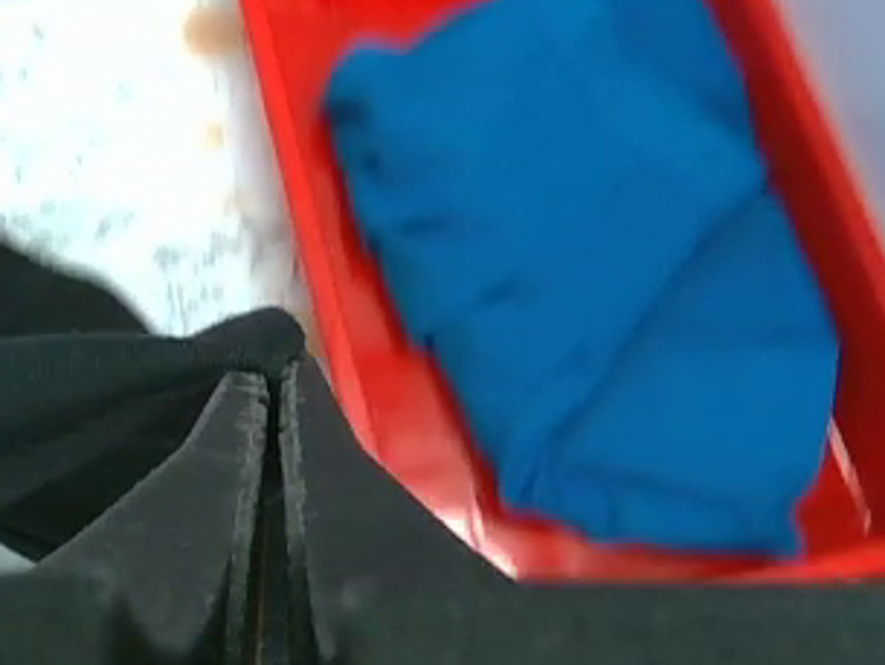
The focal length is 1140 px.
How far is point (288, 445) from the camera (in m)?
0.11
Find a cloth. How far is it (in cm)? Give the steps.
Position in the image: (570, 219)
Edges: (485, 2), (719, 549)
Apparent size = √((719 − 485)² + (549 − 2)²) = 595 px
True size ≈ 30.8 cm
Depth = focal length × true size ÷ apparent size = 1140 × 30.8 ÷ 595 = 59.0 cm
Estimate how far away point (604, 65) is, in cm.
62.4
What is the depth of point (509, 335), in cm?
57.1
